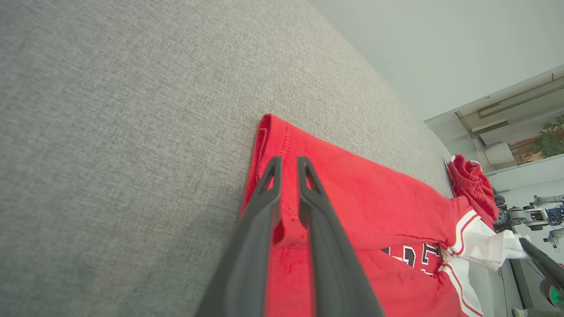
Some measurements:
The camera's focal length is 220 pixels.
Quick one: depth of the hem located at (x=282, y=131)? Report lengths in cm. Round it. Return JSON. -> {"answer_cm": 15}
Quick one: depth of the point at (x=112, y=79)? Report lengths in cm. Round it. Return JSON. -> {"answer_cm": 10}
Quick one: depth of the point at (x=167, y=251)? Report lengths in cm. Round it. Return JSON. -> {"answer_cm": 10}
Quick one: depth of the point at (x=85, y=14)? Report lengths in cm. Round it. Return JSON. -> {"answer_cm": 11}
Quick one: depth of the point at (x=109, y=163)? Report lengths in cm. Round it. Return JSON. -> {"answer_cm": 10}
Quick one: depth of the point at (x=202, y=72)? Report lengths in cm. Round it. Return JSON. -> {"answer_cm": 14}
